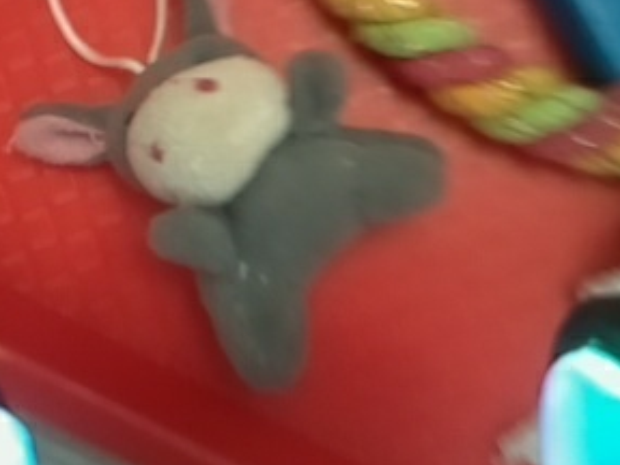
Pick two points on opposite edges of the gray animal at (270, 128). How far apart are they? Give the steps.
True size ≈ 4.8 cm
Edges: (156, 251), (334, 61)
Apparent size = √((334 − 156)² + (251 − 61)²) = 260 px
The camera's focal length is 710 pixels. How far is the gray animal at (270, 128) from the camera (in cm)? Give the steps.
Distance from the camera = focal length × true size / apparent size = 710 × 4.8 / 260 = 13.1 cm
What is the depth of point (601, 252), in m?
0.162
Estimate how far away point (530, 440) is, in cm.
15.8
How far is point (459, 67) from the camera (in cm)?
14.9
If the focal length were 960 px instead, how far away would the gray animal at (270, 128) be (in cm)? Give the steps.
Distance from the camera = focal length × true size / apparent size = 960 × 4.8 / 260 = 17.7 cm
